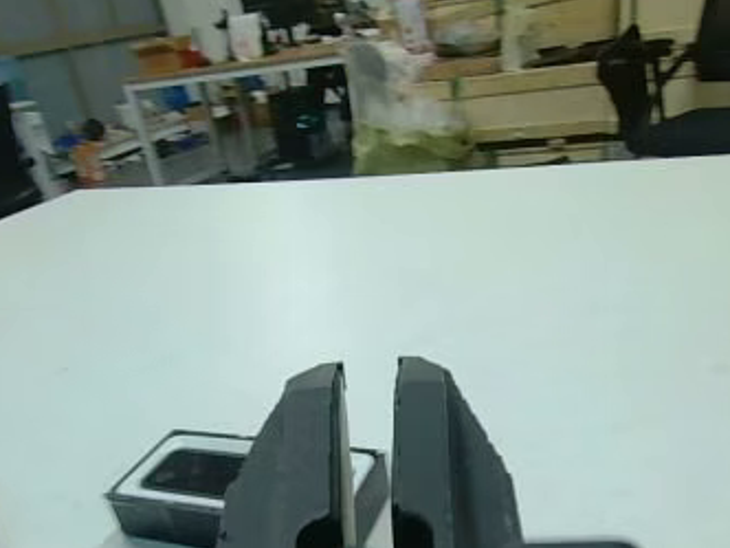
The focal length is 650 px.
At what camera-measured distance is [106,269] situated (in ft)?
2.017

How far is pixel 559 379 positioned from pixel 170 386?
0.219 m

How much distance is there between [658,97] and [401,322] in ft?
6.724

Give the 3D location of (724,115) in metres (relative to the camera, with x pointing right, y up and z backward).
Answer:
(1.079, 0.465, -2.072)

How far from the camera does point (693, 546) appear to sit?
20.8 centimetres

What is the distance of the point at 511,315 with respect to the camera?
394 mm

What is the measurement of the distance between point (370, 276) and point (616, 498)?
0.285 m

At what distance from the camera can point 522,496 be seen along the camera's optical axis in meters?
0.244

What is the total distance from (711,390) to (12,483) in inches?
13.15

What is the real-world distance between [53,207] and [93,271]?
0.332 m

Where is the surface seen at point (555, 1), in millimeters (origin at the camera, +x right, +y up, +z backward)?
(720, 1008, -2704)

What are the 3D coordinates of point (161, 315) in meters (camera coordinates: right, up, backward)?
(-0.149, -0.031, -0.483)

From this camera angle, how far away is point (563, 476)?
0.827ft

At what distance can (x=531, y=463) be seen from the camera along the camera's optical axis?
10.36 inches

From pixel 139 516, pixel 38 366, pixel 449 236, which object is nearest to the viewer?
pixel 139 516

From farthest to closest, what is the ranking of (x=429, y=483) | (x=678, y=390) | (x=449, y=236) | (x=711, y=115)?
(x=711, y=115) → (x=449, y=236) → (x=678, y=390) → (x=429, y=483)

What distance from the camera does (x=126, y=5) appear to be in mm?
5030

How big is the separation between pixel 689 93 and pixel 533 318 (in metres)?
2.310

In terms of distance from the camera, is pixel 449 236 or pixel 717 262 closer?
pixel 717 262

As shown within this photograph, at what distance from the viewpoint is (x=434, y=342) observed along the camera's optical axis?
0.380 m

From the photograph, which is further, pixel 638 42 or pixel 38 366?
pixel 638 42

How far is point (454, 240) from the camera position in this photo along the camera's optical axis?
1.757 feet

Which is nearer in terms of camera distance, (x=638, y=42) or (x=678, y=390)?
(x=678, y=390)
